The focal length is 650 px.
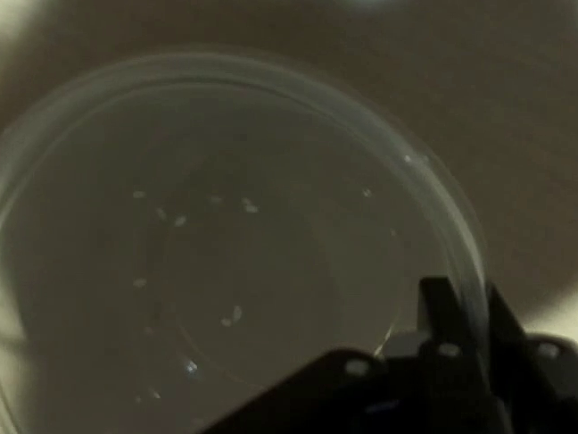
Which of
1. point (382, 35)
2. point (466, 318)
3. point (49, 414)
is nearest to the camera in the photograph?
point (466, 318)

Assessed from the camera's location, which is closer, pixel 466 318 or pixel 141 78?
pixel 466 318

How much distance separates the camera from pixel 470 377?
113 mm

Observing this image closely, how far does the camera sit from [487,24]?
22.4cm

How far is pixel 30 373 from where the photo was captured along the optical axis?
18.9cm

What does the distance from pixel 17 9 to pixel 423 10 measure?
132mm

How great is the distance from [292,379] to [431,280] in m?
0.058

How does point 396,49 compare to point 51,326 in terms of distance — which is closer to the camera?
point 51,326

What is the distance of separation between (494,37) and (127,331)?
15.6 centimetres

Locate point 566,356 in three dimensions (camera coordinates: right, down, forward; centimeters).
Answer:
(5.3, 2.7, 12.0)

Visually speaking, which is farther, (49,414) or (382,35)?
(382,35)

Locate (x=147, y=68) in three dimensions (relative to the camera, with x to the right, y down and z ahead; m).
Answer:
(-0.036, -0.038, 0.175)

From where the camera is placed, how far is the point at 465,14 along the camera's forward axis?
8.77 inches

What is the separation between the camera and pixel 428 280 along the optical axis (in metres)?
0.160

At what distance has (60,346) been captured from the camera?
19.3 cm

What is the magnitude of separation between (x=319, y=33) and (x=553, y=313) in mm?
142

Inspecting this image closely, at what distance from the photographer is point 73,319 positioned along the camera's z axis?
195 mm

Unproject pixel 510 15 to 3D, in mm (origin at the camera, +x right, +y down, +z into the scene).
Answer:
(76, -69, 223)

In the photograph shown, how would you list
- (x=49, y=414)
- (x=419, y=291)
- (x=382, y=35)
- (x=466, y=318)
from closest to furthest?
1. (x=466, y=318)
2. (x=419, y=291)
3. (x=49, y=414)
4. (x=382, y=35)

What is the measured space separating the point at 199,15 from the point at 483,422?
171 mm

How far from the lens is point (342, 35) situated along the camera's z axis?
225 millimetres

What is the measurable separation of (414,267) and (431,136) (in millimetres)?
64

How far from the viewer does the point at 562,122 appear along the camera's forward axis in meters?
0.233
